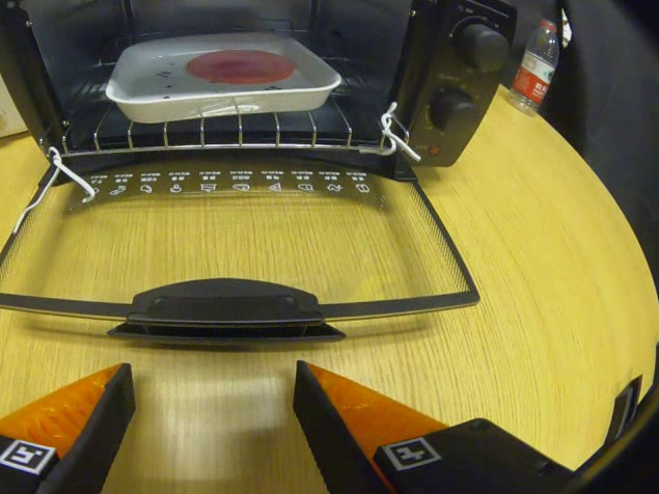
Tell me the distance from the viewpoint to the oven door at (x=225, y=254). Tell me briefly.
Maybe 18.2 cm.
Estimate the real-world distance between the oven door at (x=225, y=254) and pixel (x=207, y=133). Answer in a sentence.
They're about 8.3 cm apart.
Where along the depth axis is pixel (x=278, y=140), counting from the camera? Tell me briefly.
About 19.0 cm from the camera.
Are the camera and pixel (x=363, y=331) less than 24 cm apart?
yes
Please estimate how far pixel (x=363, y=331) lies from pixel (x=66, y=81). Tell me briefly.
About 25.4 cm.
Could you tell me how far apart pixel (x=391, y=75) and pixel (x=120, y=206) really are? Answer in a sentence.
I'd say 21.0 cm.
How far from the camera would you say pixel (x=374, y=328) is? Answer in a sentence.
I'd estimate 17.7 cm.
